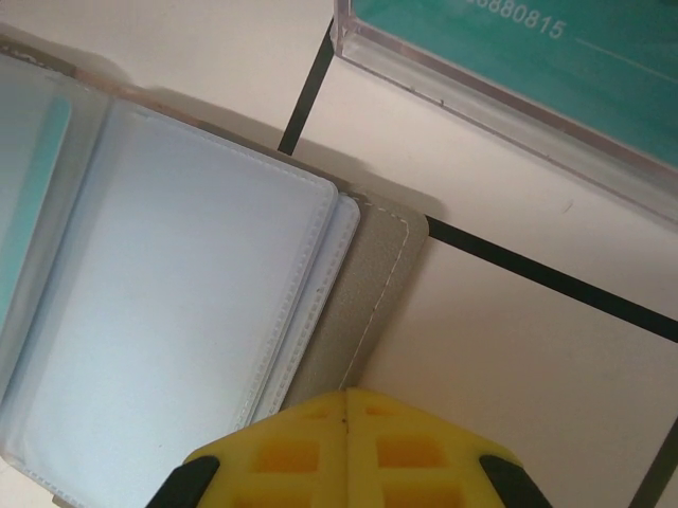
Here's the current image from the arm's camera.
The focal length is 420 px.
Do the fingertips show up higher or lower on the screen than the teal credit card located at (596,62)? lower
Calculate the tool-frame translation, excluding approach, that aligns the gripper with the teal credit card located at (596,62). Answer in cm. right by 4.0 centimetres and up by 7.1 centimetres
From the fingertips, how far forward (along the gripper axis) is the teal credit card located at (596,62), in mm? 6 millimetres
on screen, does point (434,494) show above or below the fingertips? below
